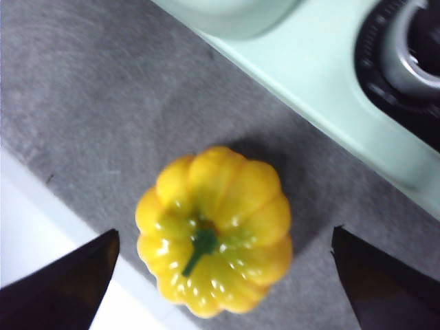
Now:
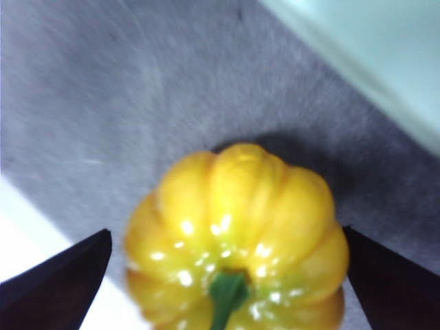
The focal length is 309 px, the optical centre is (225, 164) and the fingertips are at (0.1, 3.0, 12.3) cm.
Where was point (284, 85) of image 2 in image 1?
[248, 103]
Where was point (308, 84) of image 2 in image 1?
[264, 101]
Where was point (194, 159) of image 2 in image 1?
[181, 158]
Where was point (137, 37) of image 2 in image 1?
[139, 77]
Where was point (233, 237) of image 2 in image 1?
[206, 206]
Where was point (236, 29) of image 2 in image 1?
[209, 65]
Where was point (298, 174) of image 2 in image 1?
[252, 164]
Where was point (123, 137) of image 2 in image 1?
[134, 152]
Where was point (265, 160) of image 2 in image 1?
[228, 155]
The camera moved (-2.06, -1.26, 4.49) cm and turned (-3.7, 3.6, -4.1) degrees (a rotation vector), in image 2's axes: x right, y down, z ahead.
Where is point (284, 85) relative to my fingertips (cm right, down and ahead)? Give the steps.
In image 1: (248, 103)
Lens distortion: small
Corrected for the turn = (248, 103) rotated by (3.7, -3.6, 4.1) degrees = (234, 83)
Disparity in x = 234 - 284 = -50 px
Pixels from centre = 234 - 225 = 9 px
Depth = (focal length * move right - pixels from centre * move ahead) / disparity = (309 * (-2.06) - 9 * 4.49) / (-50) = (-636.54 - 40.41) / (-50) = -676.95 / (-50) = 13.5 cm
Right of the camera = (x - centre x) * depth / focal length = (284 - 225) * 13.5 / 309 = 2.6 cm
Down from the camera = (y - centre y) * depth / focal length = (85 - 164) * 13.5 / 309 = -3.5 cm
From the fingertips = (right, down, depth) - fingertips = (2.6, -3.5, 13.5) - (0.1, 3.0, 12.3) = (2.5, -6.5, 1.2) cm
If I closed now, would that point be between the fingertips? no
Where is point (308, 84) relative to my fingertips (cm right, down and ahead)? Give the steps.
In image 1: (264, 101)
Lens distortion: small
Corrected for the turn = (264, 101) rotated by (3.7, -3.6, 4.1) degrees = (250, 83)
Disparity in x = 250 - 308 = -58 px
Pixels from centre = 250 - 225 = 25 px
Depth = (focal length * move right - pixels from centre * move ahead) / disparity = (309 * (-2.06) - 25 * 4.49) / (-58) = (-636.54 - 112.25) / (-58) = -748.79 / (-58) = 12.9 cm
Right of the camera = (x - centre x) * depth / focal length = (308 - 225) * 12.9 / 309 = 3.5 cm
Down from the camera = (y - centre y) * depth / focal length = (84 - 164) * 12.9 / 309 = -3.3 cm
From the fingertips = (right, down, depth) - fingertips = (3.5, -3.3, 12.9) - (0.1, 3.0, 12.3) = (3.4, -6.3, 0.6) cm
If I closed now, would that point be between the fingertips? no
